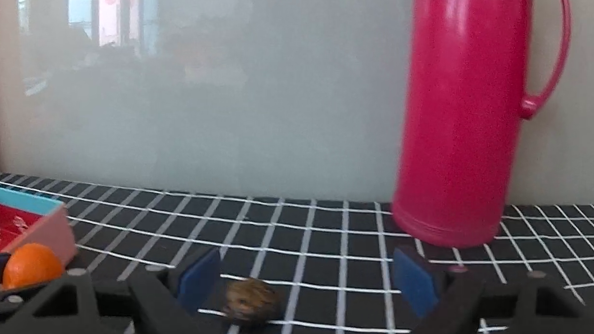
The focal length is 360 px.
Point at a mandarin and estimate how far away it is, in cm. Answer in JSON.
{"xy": [32, 265], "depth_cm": 14.8}
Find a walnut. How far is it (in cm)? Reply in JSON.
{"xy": [251, 301], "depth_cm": 25.1}
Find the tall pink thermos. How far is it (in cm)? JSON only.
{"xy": [471, 70], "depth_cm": 30.8}
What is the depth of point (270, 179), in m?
0.482
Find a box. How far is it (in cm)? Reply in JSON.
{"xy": [3, 229], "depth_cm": 31.9}
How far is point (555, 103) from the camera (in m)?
0.412
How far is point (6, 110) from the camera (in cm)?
48.5
